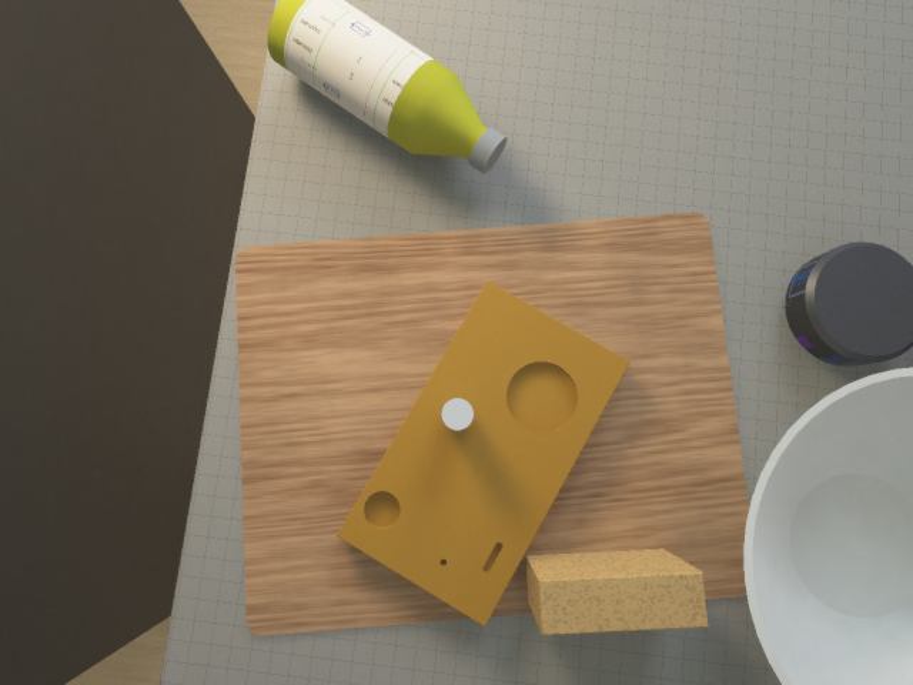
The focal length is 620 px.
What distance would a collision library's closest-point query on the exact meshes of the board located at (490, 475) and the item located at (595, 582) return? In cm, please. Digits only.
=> 0.4
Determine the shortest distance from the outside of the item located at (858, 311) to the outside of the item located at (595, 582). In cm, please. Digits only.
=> 17.8
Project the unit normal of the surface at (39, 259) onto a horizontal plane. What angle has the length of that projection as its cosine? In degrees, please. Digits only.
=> 0
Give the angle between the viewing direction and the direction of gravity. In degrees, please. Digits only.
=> 8
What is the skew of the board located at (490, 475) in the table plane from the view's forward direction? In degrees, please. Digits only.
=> 32
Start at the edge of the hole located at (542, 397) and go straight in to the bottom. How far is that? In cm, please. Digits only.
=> 0.5
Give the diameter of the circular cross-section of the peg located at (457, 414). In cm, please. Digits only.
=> 2.0
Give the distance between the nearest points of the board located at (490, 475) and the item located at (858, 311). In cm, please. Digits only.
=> 12.5
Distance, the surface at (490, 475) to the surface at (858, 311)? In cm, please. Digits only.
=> 27.6
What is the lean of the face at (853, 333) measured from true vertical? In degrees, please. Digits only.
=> 90
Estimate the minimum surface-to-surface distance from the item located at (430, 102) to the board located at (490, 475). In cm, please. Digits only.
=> 7.7
